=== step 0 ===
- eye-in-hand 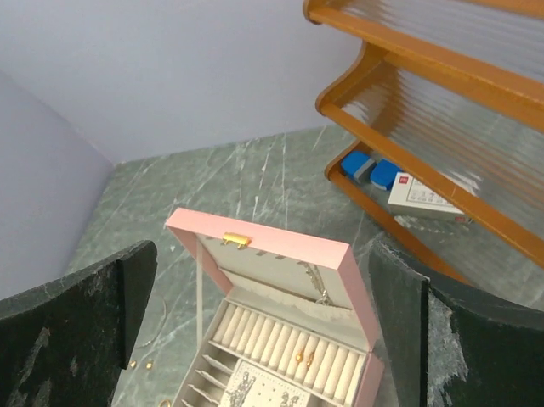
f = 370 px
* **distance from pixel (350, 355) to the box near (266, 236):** 19.5 cm
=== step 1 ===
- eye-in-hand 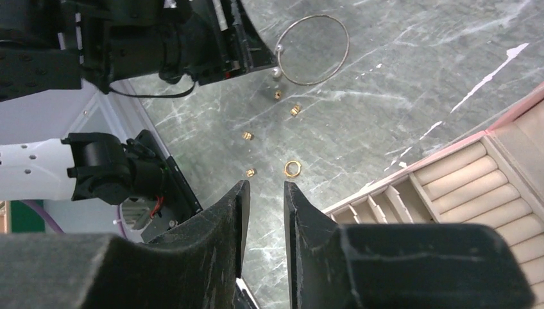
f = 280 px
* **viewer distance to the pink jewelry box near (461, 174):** 23.6 cm
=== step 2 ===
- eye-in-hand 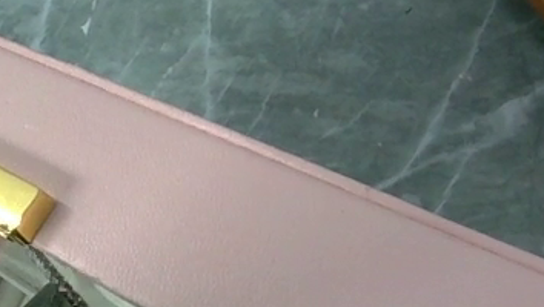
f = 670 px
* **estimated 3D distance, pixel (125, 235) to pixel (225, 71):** 26.7 cm
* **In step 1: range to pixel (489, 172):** 22.9 cm
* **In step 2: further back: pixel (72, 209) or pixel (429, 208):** pixel (429, 208)
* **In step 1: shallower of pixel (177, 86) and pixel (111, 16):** pixel (111, 16)
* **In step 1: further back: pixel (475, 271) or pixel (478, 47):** pixel (478, 47)
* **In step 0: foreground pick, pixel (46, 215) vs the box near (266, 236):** the box near (266, 236)
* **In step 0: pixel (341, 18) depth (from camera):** 40.9 cm
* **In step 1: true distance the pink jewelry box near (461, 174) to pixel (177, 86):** 45.8 cm
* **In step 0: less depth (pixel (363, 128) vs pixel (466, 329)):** pixel (466, 329)
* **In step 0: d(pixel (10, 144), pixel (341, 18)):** 80.3 cm
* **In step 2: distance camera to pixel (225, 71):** 36.4 cm
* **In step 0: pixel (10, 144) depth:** 83.8 cm
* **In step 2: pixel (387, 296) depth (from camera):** 9.6 cm
